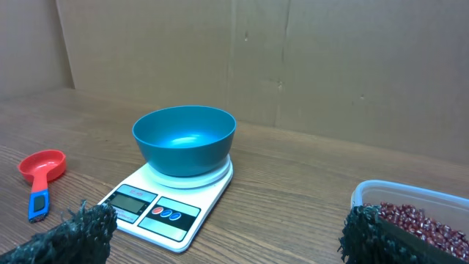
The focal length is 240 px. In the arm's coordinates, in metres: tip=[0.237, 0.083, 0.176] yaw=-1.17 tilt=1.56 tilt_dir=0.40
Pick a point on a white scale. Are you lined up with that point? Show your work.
White scale: pixel (163, 204)
Spot straight below the gripper: below the image
Gap right in the image ≈ -0.095 m
Gap up in the image ≈ 0.192 m
Image right, in the arm's axes = (cos(yaw), sin(yaw)) = (cos(-1.17), sin(-1.17)) = (0.390, -0.921)
Image up, in the arm's axes = (-sin(yaw), cos(yaw)) = (0.921, 0.390)
Move = gap right × image right + gap up × image up = -0.095 × (0.390, -0.921) + 0.192 × (0.921, 0.390) = (0.140, 0.162) m
New position = tip + move = (0.237, 0.083) + (0.140, 0.162) = (0.377, 0.245) m
Distance to move = √(0.140² + 0.162²) = 0.214 m
Lined up (within 0.02 m)? 0.214 ≥ 0.02, so no
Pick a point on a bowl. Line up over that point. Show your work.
Bowl: pixel (183, 134)
Spot straight below the gripper: below the image
Gap right in the image ≈ -0.095 m
Gap up in the image ≈ 0.354 m
Image right, in the arm's axes = (cos(yaw), sin(yaw)) = (cos(-1.17), sin(-1.17)) = (0.390, -0.921)
Image up, in the arm's axes = (-sin(yaw), cos(yaw)) = (0.921, 0.390)
Move = gap right × image right + gap up × image up = -0.095 × (0.390, -0.921) + 0.354 × (0.921, 0.390) = (0.289, 0.226) m
New position = tip + move = (0.237, 0.083) + (0.289, 0.226) = (0.526, 0.309) m
Distance to move = √(0.289² + 0.226²) = 0.367 m
Lined up before the move (within 0.02 m)? 0.367 ≥ 0.02, so no
